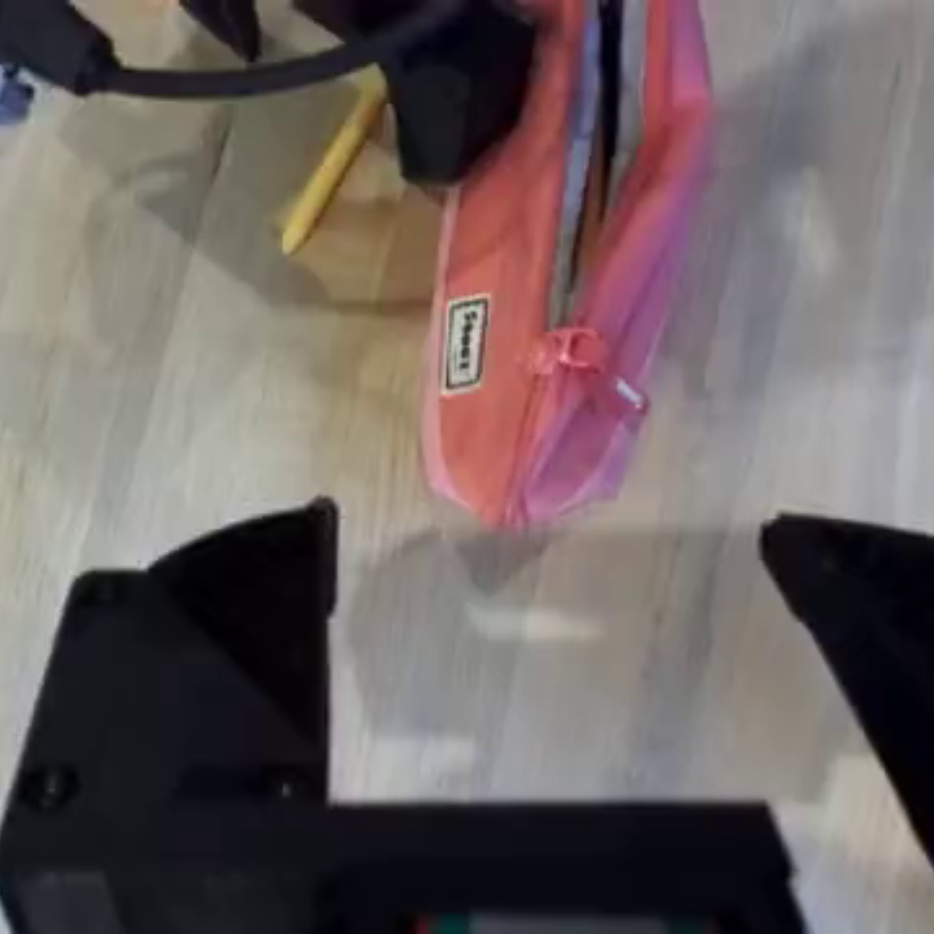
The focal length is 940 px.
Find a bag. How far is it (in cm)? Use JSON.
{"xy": [556, 276], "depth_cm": 30.7}
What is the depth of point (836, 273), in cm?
36.5
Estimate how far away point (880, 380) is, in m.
0.36
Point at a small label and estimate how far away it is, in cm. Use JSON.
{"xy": [468, 310], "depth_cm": 33.1}
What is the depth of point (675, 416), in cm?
37.2
